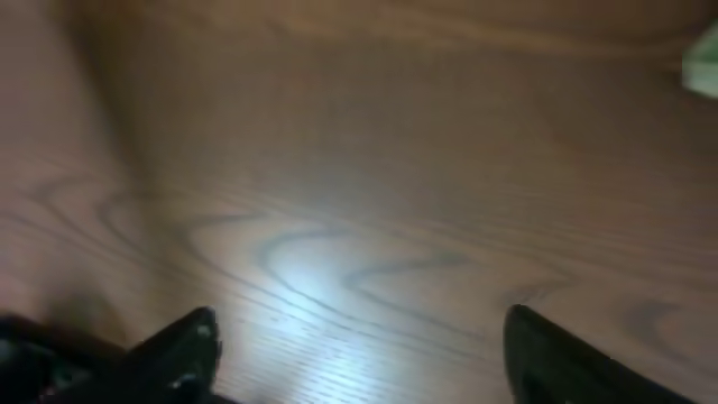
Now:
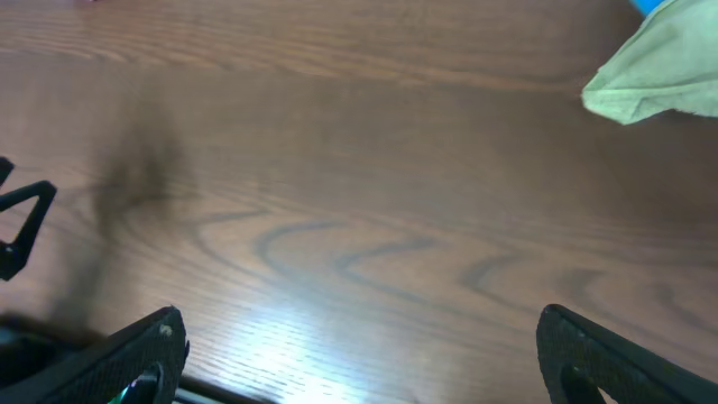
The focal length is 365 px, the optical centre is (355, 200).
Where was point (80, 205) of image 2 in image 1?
[55, 201]
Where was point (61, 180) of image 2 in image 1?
[28, 169]
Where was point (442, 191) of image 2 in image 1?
[478, 195]
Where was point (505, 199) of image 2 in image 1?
[559, 208]
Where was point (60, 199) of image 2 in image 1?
[33, 193]
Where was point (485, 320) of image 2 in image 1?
hidden
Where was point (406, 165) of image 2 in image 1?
[433, 160]
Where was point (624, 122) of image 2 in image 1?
out of view
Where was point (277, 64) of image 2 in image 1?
[263, 18]
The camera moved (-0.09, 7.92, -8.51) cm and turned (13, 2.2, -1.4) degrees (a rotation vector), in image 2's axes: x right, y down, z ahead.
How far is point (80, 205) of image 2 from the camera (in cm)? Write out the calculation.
Match in image 1: (55, 201)
Lens distortion: small
Corrected for the turn = (55, 201) rotated by (-13, -2.2, 1.4) degrees = (22, 279)
Disparity in y = 279 - 205 = 74 px
Pixels from centre = 279 - 200 = 79 px
Depth = (focal length × move down - pixels from centre × move ahead) / disparity = (365 × 7.92 - 79 × (-8.51)) / 74 = (2890.8 - (-672.29)) / 74 = 3563.09 / 74 = 48.1 cm
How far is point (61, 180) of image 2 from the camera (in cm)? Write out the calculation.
Match in image 1: (28, 169)
Lens distortion: small
Corrected for the turn = (28, 169) rotated by (-13, -2.2, 1.4) degrees = (0, 244)
Disparity in y = 244 - 180 = 64 px
Pixels from centre = 244 - 200 = 44 px
Depth = (focal length × move down - pixels from centre × move ahead) / disparity = (365 × 7.92 - 44 × (-8.51)) / 64 = (2890.8 - (-374.44)) / 64 = 3265.24 / 64 = 51.0 cm
